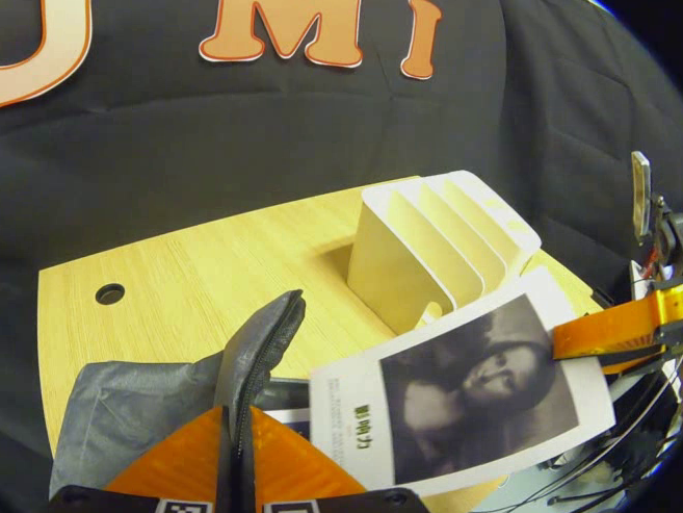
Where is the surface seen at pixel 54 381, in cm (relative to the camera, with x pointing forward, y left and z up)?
(31.9, 40.5, -21.3)

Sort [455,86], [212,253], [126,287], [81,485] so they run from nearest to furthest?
[81,485] < [126,287] < [212,253] < [455,86]

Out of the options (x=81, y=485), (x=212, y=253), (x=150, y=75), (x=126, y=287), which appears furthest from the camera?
(x=212, y=253)

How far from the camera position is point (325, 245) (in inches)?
28.90

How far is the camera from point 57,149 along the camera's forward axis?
37.5cm

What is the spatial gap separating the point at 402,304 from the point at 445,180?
0.31m

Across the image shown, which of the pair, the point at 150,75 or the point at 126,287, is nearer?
the point at 150,75

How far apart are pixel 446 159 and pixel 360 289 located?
674mm

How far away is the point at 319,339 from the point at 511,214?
0.45 m

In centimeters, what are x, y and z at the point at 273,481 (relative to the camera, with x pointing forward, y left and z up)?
(7.7, 1.4, -7.6)

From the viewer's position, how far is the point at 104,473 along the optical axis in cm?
21.4

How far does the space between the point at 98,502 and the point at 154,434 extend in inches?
12.54

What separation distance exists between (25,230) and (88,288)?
0.19 metres

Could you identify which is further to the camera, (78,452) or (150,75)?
(150,75)

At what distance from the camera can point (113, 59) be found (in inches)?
13.60

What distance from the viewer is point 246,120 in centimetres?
60.0

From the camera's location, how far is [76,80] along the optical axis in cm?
32.5

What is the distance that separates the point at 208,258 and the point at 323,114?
17.94 inches

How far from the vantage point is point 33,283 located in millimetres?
461

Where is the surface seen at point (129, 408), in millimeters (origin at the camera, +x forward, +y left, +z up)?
(295, 237, -208)

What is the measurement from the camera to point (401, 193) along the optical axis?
578 millimetres

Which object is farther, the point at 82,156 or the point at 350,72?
the point at 350,72

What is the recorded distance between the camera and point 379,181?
1011mm
